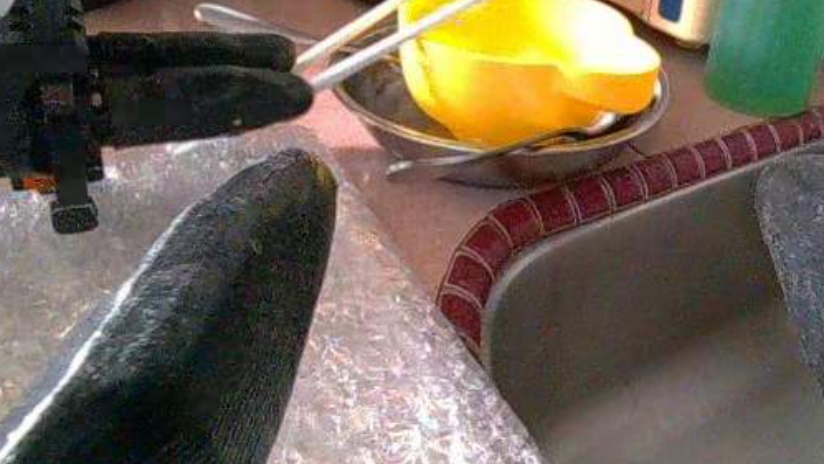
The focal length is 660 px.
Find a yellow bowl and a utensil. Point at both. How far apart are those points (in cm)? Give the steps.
Yellow bowl: pixel (532, 73), depth ≈ 26.3 cm
Utensil: pixel (433, 167), depth ≈ 28.0 cm
Difference in the image plane ≈ 5.6 cm
Depth difference = 28.0 − 26.3 = 1.7 cm
Total distance = √(difference in the image plane² + depth difference²) = √(5.6² + 1.7²) = 5.9 cm
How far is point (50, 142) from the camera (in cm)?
19.4
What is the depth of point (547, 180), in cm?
28.4
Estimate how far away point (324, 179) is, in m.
0.10
